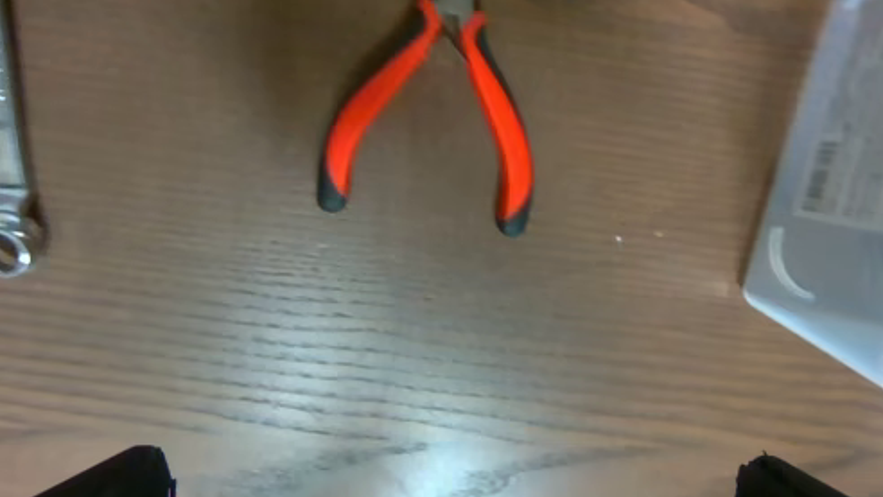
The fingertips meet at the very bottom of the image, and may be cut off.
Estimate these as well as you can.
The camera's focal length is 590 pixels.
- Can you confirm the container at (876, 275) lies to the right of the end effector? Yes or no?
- yes
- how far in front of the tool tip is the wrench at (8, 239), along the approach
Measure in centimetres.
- ~11.8cm
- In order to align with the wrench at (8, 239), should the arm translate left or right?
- left
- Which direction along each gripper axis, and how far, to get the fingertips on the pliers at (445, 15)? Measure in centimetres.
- left by 0.3cm, then up by 6.5cm, then forward by 15.9cm
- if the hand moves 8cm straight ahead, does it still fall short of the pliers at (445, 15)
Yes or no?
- yes
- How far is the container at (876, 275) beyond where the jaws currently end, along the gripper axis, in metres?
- ~0.089m
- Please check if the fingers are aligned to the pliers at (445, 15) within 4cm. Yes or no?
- no
